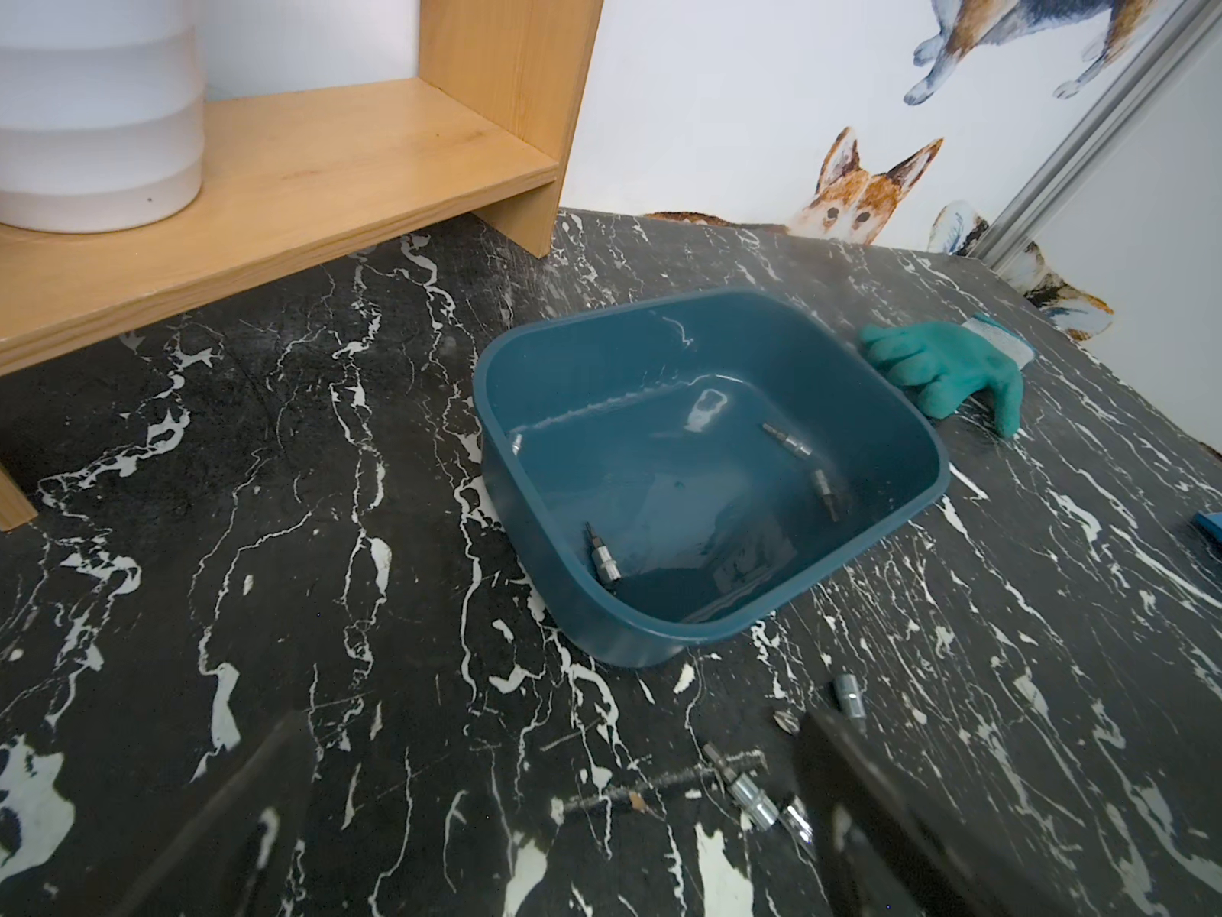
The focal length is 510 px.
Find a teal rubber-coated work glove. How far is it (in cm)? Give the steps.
Location: (943, 358)
Endpoints: (861, 341), (1022, 384)
Span in the image = sqrt((1022 - 861)^2 + (384 - 341)^2) = 167 px
Physical span: about 13.7 cm
Distance from the camera = focal length * physical span / span in the image = 510 * 13.7 / 167 = 41.8 cm
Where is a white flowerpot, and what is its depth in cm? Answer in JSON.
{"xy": [42, 100], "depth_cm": 17.1}
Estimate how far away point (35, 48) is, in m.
0.161
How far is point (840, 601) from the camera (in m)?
0.282
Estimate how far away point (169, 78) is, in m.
0.198
